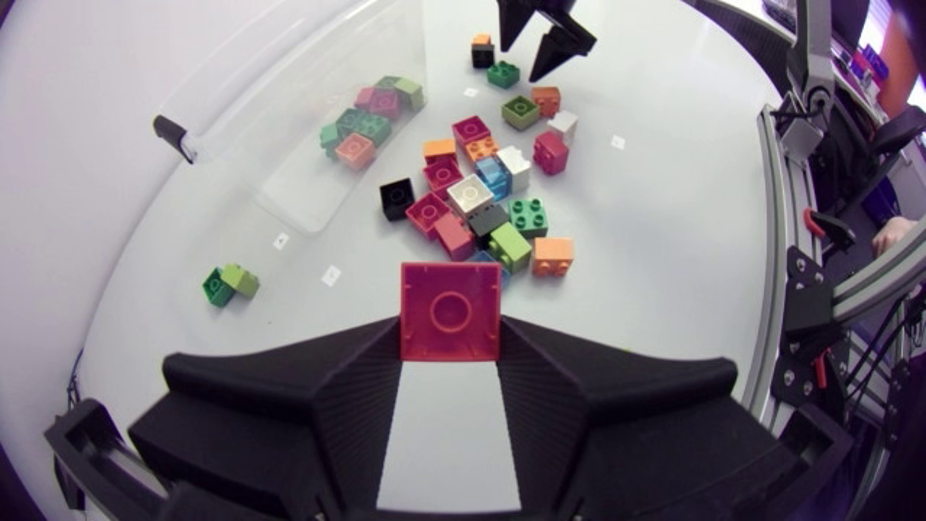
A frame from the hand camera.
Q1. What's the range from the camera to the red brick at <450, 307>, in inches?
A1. 4.1 in

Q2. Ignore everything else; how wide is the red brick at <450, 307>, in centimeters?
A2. 3.2 cm

